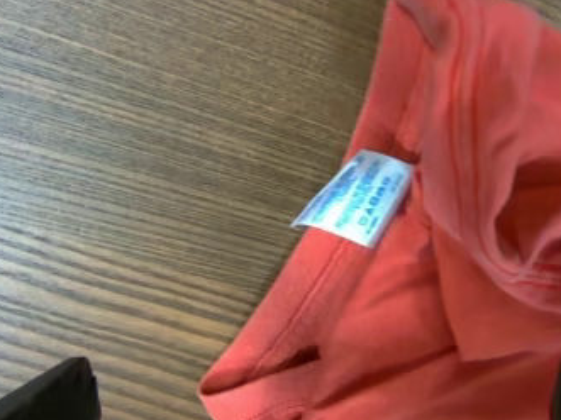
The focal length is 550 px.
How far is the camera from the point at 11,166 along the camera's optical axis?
0.595 ft

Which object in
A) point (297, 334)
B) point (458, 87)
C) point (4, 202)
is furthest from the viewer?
point (297, 334)

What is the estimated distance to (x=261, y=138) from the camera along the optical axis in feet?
0.604

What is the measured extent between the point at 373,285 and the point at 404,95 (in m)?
0.068

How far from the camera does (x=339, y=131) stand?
186 millimetres

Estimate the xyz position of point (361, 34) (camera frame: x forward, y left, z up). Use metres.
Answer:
(0.174, -0.026, 0.056)

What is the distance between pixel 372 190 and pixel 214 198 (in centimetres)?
5.4

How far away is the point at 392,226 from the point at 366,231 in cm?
1.1

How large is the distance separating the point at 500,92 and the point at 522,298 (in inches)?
2.89

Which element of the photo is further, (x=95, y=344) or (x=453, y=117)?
(x=95, y=344)

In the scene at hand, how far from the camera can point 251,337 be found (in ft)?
0.695

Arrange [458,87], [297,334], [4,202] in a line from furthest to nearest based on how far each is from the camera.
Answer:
[297,334] → [4,202] → [458,87]

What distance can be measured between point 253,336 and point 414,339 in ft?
0.198

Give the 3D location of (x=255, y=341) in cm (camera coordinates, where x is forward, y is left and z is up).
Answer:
(21.2, 0.9, -5.0)

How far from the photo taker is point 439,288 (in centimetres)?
19.4

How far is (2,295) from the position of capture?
0.652ft

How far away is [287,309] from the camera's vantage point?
0.682ft

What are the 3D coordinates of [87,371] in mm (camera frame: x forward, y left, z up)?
(95, 32, -27)

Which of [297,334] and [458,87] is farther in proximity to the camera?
[297,334]

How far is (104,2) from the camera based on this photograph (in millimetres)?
165

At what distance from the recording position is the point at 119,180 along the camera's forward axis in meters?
0.186

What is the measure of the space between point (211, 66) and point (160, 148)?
32 mm

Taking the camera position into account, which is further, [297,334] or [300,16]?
[297,334]
